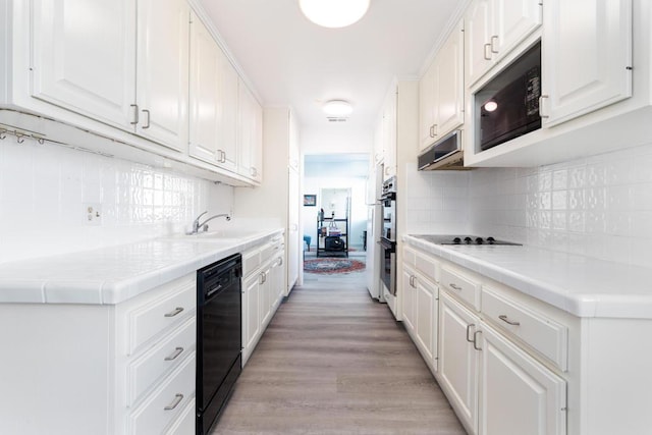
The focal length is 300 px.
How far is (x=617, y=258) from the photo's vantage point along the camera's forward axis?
127cm

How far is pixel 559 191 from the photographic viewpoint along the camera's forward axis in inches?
63.4

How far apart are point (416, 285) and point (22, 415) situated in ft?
6.91

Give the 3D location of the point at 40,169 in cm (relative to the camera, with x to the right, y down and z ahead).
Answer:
(-116, -19, 122)

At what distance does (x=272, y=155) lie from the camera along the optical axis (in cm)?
362

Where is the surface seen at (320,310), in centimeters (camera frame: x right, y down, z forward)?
(-6, 102, 332)

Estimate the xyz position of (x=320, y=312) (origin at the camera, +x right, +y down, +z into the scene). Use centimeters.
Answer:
(-6, 102, 325)

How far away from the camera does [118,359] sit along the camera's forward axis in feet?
2.74

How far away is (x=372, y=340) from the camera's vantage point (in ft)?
8.30

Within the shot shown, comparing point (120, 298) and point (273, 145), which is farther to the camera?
point (273, 145)

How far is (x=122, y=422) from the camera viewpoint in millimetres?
841

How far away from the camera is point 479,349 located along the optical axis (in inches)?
49.5

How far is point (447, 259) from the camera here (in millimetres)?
1645

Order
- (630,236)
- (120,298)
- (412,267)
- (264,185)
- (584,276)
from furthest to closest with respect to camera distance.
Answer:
(264,185), (412,267), (630,236), (584,276), (120,298)

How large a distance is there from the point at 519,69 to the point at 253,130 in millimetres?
2439

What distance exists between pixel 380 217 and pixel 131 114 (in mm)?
2752

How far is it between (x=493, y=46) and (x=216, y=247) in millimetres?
1767

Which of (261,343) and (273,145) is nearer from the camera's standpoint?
(261,343)

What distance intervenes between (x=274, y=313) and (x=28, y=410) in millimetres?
2304

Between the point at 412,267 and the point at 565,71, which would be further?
the point at 412,267

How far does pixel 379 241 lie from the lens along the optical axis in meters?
3.50

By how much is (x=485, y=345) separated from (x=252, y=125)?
280cm

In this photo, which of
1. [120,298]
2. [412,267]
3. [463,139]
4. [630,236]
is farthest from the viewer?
[412,267]
